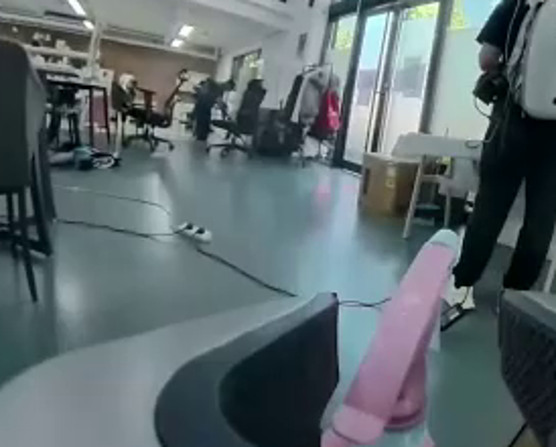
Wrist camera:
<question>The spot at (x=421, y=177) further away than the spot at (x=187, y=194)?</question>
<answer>no</answer>
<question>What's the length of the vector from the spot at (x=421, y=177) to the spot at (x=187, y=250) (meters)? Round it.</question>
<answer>1.5 m</answer>
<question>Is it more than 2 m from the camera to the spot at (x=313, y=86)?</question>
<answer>yes</answer>
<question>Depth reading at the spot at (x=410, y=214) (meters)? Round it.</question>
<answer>2.0 m</answer>
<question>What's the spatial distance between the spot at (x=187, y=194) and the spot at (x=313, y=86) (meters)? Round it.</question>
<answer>2.5 m</answer>
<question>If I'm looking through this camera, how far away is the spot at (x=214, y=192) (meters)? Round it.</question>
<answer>2.8 m</answer>
